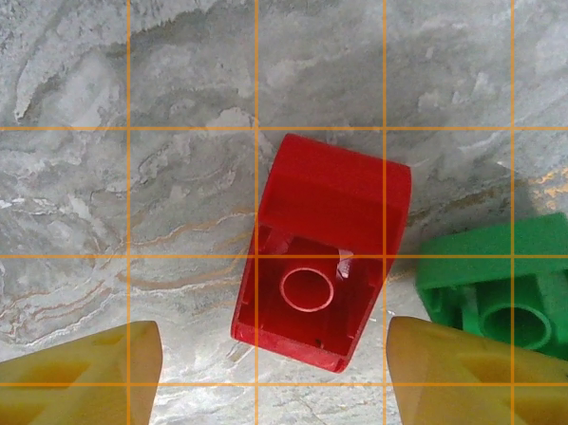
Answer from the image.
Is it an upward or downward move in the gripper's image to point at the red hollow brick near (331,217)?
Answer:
up
